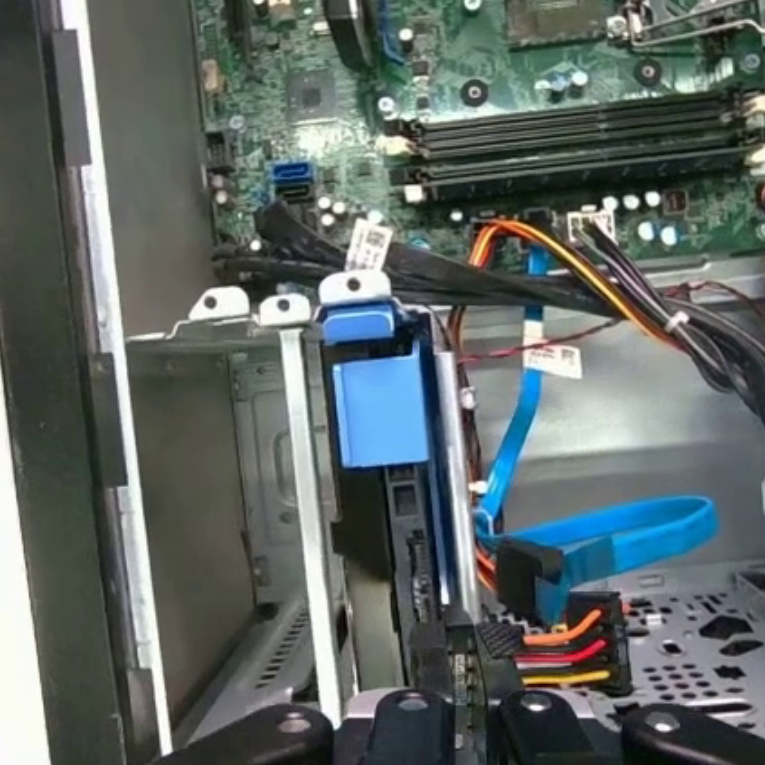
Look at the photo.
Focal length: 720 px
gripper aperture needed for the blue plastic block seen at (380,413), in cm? 2.2
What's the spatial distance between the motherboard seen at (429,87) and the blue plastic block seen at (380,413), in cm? 19.4
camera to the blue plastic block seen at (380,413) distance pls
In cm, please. 17.7
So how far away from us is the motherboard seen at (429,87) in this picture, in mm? 314
